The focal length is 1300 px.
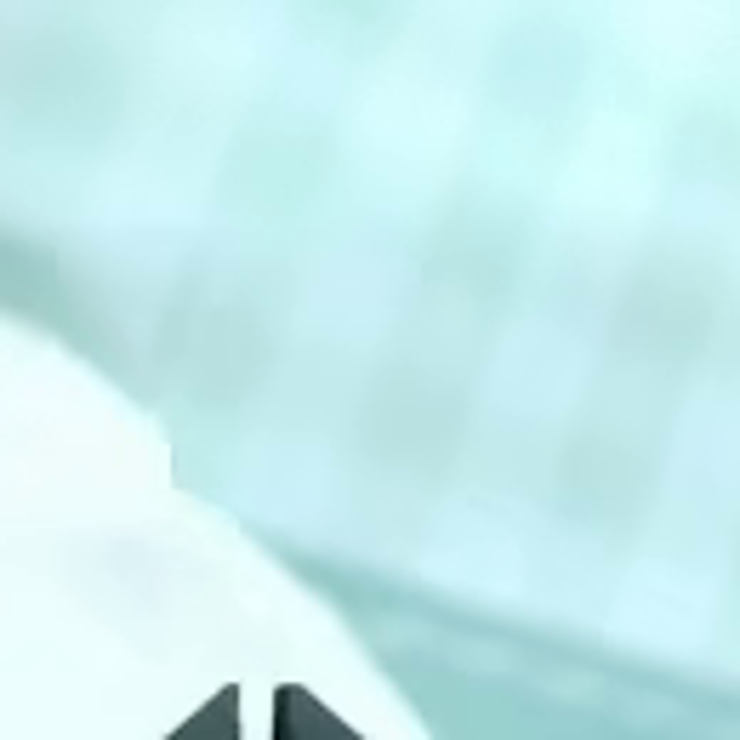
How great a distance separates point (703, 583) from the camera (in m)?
0.514

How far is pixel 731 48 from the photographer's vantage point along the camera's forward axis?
1.759 ft

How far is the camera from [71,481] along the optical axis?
446 mm

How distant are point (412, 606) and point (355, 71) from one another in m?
0.199

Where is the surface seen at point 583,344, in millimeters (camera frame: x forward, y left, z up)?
(509, -81, 9)

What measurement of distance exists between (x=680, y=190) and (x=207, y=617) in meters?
0.246

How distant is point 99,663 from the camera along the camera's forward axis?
0.441 meters

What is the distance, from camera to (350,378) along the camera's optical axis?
1.581 feet

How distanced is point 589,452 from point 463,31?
0.166 meters

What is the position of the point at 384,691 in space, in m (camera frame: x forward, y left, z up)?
(0.472, -0.005, -0.118)

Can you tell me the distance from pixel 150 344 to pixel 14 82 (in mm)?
104

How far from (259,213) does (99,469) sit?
0.111 m

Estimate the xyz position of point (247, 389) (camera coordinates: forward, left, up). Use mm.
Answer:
(470, 44, -7)

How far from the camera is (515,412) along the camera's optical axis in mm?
499

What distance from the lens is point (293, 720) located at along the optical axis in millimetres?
174

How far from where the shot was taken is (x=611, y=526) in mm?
505

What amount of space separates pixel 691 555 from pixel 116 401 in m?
0.229

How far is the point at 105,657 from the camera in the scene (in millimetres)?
442
